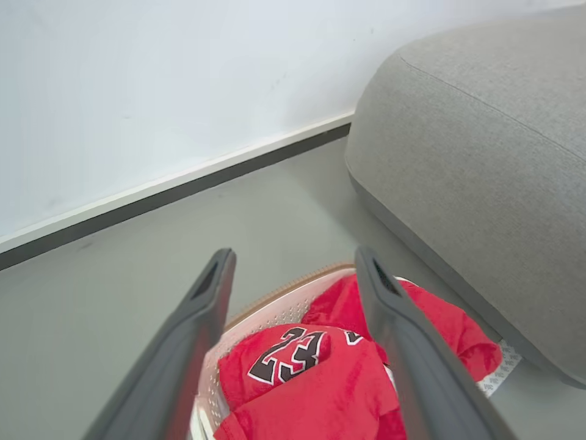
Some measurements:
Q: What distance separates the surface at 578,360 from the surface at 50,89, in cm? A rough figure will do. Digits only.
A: 81
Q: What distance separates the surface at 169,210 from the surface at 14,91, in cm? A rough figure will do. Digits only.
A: 34
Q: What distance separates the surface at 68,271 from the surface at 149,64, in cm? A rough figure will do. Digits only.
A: 42
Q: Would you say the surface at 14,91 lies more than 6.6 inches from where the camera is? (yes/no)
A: Yes
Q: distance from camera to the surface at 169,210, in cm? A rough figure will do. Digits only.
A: 68
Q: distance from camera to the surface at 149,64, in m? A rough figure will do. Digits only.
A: 0.48
